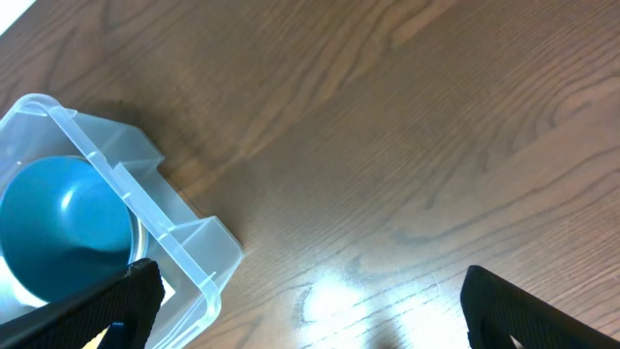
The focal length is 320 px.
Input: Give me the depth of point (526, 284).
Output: 36.3 centimetres
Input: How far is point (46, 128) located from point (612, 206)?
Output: 61.4 centimetres
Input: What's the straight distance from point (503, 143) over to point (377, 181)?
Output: 14.7 centimetres
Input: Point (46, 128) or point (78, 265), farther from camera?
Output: point (78, 265)
